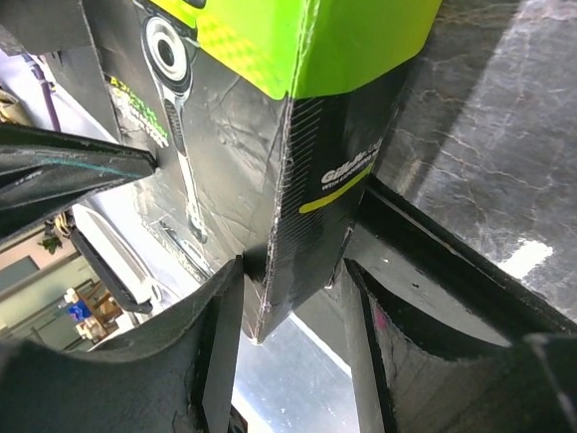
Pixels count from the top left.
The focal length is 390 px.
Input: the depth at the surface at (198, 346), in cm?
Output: The surface at (198, 346) sits about 8.1 centimeters away.
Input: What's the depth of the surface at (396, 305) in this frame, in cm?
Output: Looks like 9.6 centimeters.
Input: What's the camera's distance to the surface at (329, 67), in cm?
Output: 7.6 centimeters from the camera.
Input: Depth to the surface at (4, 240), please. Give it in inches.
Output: The camera is 6.5 inches from the surface at (4, 240).
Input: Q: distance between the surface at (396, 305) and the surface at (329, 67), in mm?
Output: Close to 58 millimeters.
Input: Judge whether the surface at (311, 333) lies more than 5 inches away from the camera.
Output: Yes.
